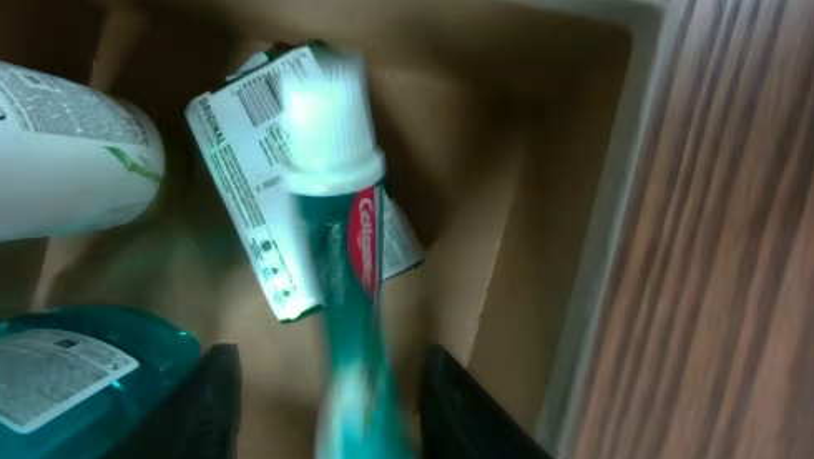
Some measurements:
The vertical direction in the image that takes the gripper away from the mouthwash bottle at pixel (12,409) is up.
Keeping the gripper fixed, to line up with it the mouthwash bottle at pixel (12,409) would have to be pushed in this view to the right.
